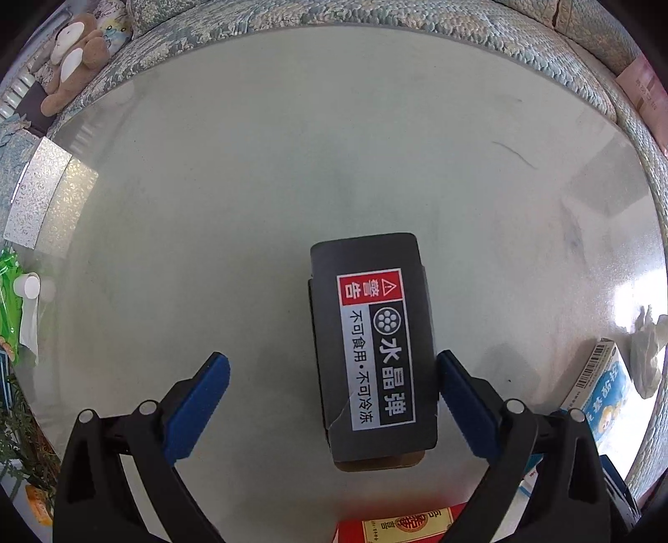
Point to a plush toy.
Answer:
(71, 54)

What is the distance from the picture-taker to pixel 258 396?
0.430 ft

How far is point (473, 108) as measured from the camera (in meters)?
0.147

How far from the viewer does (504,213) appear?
131 millimetres

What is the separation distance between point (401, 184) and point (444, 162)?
1.41 inches

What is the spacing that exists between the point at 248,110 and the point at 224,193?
82mm

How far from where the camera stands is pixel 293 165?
15.3 cm

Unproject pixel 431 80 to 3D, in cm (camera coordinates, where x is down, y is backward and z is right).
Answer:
(-17.1, -15.6, 8.6)

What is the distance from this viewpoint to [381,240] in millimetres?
110

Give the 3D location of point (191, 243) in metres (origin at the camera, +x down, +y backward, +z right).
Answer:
(-0.026, -0.153, -0.094)

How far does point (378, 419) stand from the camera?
0.320 ft

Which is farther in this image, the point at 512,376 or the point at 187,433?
the point at 512,376

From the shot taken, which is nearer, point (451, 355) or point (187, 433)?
point (187, 433)

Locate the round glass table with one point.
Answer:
[292,146]

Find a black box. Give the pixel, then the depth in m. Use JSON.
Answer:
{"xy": [372, 347], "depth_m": 0.104}

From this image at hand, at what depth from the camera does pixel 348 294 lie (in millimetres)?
108

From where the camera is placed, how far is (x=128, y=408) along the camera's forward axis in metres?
0.139

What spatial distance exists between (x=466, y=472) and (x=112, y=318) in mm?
280

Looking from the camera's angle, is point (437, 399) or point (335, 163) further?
point (335, 163)

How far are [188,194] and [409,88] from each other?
0.191 m
